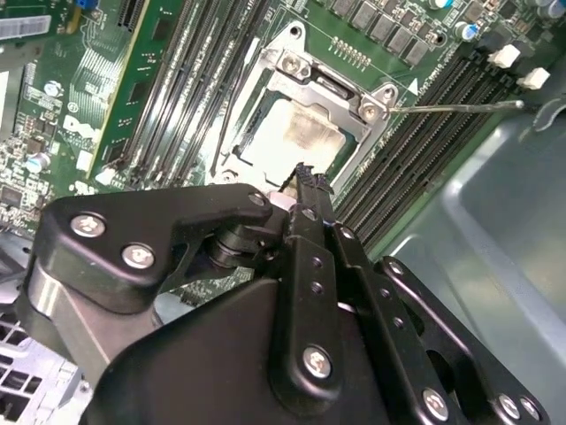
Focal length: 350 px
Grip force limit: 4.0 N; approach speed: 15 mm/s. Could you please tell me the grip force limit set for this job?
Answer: The grip force limit is 4.0 N.
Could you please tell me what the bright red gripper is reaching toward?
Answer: The gripper is actually black, and it is reaching toward a socket on the circuit board.
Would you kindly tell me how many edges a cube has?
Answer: Twelve edges
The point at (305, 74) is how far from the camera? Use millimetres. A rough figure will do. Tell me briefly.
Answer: Somewhere near 172 millimetres.
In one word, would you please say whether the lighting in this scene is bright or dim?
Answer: Bright
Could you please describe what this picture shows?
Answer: A black robotic gripper is reaching toward a socket on a green circuit board inside a metal case.
